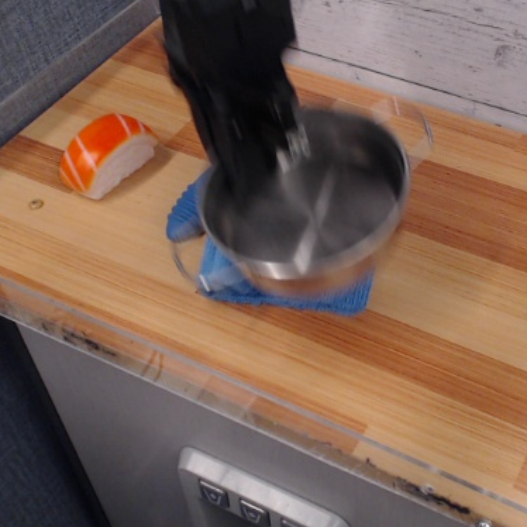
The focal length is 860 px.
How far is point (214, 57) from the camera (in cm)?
37.5
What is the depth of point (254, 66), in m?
0.383
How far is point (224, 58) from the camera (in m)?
0.378
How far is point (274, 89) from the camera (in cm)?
36.4
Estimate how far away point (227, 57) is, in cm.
37.9
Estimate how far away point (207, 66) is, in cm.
38.2
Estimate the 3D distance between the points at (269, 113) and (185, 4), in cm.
5.9
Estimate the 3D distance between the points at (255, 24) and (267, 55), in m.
0.016
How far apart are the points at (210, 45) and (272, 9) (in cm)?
3.4
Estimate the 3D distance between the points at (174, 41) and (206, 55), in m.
0.047
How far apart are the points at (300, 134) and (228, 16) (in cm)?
5.9
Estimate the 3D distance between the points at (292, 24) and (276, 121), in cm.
5.0
